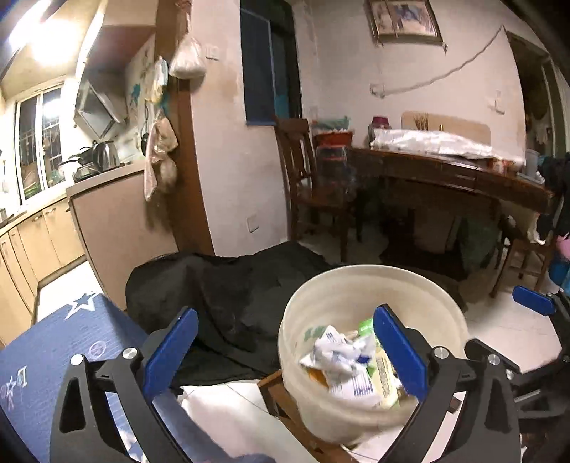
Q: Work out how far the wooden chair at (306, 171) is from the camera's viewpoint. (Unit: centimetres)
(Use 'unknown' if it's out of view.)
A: 161 cm
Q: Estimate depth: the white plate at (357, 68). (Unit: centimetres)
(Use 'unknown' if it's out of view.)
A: unknown
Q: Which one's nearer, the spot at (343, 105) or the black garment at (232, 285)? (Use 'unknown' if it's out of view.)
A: The black garment at (232, 285)
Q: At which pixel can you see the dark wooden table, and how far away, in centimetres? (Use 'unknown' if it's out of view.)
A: (445, 171), 48 cm
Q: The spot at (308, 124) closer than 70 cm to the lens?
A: Nope
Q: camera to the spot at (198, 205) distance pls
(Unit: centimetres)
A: 94 cm
